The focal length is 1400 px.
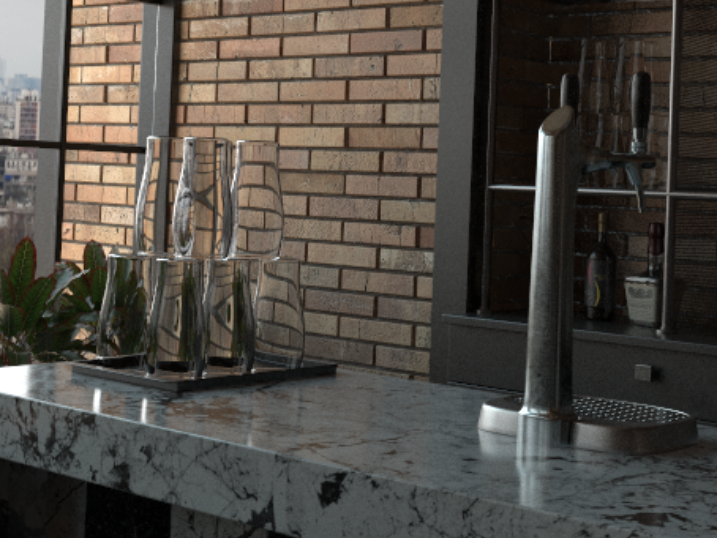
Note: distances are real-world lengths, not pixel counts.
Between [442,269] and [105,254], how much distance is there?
3.44 feet

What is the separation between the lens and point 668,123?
3.62 meters

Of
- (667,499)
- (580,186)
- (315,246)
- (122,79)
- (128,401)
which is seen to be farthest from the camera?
(122,79)

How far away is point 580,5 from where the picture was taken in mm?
4197

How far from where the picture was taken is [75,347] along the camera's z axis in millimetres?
3927

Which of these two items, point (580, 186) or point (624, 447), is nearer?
point (624, 447)

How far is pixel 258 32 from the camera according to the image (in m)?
4.49

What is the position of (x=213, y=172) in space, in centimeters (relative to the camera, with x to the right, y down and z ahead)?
(-25, -16, 238)

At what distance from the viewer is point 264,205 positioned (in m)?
2.45

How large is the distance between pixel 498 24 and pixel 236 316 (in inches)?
71.9

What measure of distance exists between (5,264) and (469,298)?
4.80 feet

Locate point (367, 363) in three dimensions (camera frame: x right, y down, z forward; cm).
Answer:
(2, 28, 424)

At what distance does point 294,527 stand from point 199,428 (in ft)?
0.79

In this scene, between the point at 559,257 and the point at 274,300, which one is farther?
the point at 274,300

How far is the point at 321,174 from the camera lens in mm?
4340

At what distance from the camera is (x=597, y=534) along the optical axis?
5.01 feet

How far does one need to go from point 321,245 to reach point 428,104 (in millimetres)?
582

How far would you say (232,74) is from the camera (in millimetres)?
4566

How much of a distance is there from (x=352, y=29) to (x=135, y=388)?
2180mm

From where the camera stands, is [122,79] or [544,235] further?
[122,79]

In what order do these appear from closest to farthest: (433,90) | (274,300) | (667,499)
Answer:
(667,499) < (274,300) < (433,90)

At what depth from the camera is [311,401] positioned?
7.40ft

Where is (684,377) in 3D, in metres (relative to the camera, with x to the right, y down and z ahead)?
(0.79, 0.26, 3.49)
